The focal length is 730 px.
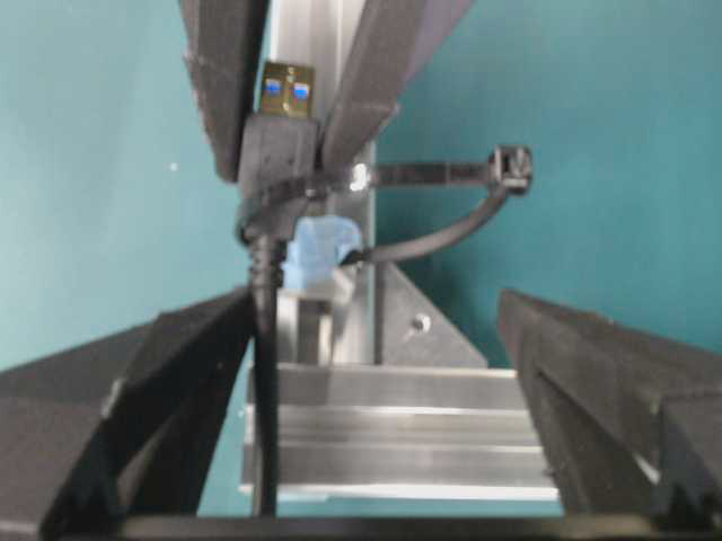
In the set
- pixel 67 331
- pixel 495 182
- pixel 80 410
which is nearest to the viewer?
pixel 80 410

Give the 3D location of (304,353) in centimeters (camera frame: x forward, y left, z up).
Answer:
(17.7, 1.3, -1.8)

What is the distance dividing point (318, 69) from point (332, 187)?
8.5 centimetres

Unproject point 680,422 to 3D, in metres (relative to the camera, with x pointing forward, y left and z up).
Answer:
(0.075, -0.033, -0.014)

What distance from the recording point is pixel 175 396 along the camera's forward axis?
9.5 centimetres

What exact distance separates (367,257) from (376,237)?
0.04m

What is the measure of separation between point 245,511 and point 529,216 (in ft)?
0.39

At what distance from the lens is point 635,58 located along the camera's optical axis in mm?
247

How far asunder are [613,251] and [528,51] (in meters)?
0.07

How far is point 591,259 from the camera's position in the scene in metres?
0.22

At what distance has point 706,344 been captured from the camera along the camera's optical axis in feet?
0.71

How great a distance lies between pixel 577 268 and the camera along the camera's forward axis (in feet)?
0.73

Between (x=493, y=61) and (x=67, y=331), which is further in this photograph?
(x=493, y=61)

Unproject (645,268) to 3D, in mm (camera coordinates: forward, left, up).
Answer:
(223, -88, 4)

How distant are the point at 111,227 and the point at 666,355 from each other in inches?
6.54

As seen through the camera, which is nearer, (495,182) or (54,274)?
(495,182)

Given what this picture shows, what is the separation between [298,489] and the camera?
168 mm

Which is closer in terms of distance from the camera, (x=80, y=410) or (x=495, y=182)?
(x=80, y=410)

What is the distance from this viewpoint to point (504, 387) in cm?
17.8

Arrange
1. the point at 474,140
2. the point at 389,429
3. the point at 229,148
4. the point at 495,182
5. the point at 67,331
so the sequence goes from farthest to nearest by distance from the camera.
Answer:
the point at 474,140 → the point at 67,331 → the point at 389,429 → the point at 229,148 → the point at 495,182

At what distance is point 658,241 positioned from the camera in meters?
0.23

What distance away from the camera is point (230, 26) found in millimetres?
125

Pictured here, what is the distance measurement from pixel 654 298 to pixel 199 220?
138 mm
